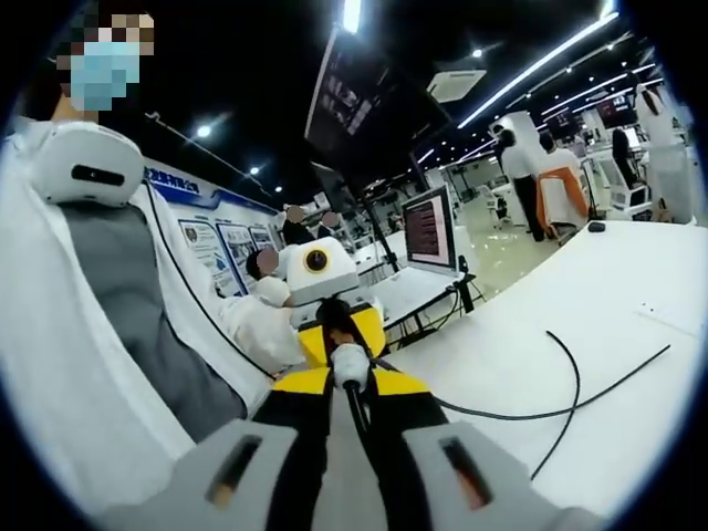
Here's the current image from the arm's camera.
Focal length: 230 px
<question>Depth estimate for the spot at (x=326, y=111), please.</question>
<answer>0.62 meters</answer>
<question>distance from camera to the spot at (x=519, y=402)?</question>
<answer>0.28 meters</answer>
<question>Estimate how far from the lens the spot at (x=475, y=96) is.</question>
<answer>3.16 meters</answer>
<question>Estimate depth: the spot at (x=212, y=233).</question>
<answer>2.22 meters</answer>
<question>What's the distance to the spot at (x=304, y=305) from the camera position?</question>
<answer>0.24 meters</answer>
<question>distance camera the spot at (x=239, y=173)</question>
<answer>3.13 meters</answer>
